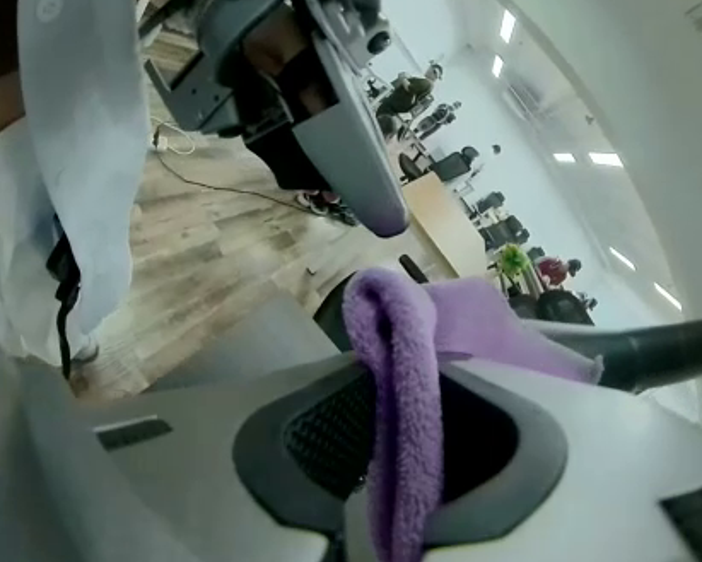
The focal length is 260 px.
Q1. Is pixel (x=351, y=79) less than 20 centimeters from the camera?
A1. yep

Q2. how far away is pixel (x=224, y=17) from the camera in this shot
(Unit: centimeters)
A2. Somewhere near 7.2 centimeters.

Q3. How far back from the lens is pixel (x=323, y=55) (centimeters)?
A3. About 8.3 centimeters from the camera.

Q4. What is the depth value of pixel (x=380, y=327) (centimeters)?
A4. It's 9.3 centimeters away.

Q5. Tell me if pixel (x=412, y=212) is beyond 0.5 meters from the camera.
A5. yep

